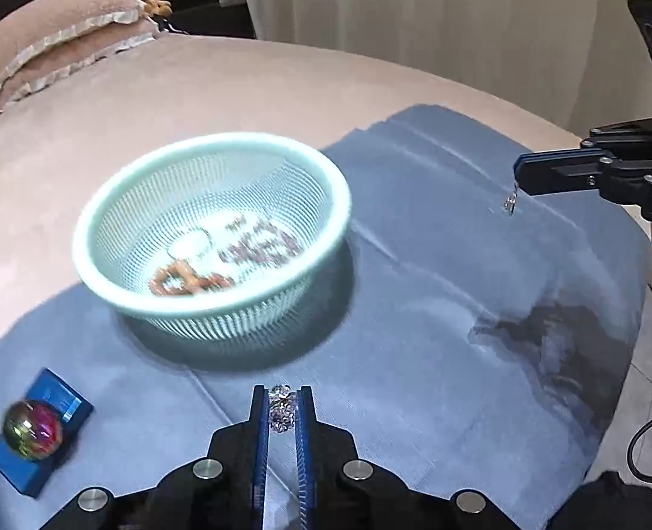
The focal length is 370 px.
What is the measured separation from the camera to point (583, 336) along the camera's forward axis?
272mm

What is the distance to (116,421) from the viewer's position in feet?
0.678

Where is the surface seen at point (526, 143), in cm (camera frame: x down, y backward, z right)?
(-19.9, -50.8, 32.3)

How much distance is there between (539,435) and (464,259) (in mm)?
168

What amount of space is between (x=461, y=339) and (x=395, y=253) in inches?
3.87

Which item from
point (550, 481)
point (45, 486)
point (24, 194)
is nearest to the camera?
point (45, 486)

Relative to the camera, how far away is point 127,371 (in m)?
0.233

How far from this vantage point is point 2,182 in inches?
16.92

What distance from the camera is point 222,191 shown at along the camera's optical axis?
0.344m

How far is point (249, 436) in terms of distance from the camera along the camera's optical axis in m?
0.086

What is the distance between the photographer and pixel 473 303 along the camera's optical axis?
0.954 feet

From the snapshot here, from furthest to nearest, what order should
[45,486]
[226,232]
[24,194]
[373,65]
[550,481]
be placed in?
[373,65] > [24,194] > [226,232] > [550,481] > [45,486]

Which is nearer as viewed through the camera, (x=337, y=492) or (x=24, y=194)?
(x=337, y=492)

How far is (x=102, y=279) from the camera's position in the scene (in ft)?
0.647

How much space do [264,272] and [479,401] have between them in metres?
0.193

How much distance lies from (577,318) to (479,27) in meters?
1.060

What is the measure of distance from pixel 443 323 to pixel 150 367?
224 mm

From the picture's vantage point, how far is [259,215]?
34.8 centimetres

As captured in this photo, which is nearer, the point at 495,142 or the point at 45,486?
the point at 45,486

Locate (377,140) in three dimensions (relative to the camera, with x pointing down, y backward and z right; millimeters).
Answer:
(-156, -444, 67)

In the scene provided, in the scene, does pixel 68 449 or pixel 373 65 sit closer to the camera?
pixel 68 449

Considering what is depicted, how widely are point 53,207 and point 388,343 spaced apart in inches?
16.50

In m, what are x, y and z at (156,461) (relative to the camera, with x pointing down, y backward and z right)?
(0.123, -0.191, -0.105)
